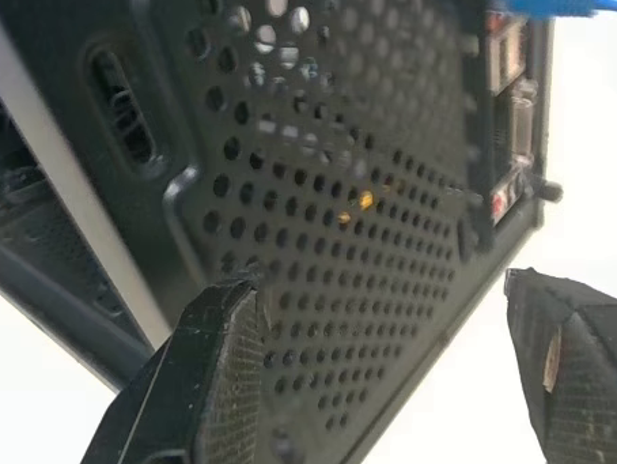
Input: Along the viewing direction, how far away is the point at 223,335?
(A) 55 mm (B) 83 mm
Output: (B)
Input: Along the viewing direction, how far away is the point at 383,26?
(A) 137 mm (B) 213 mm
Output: (A)
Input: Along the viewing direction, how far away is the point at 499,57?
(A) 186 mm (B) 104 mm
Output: (A)
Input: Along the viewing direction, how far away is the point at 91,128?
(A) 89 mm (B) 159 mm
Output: (A)
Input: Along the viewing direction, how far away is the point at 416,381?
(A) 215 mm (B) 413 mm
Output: (A)
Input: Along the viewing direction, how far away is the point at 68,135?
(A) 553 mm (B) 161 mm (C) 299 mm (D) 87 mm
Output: (D)
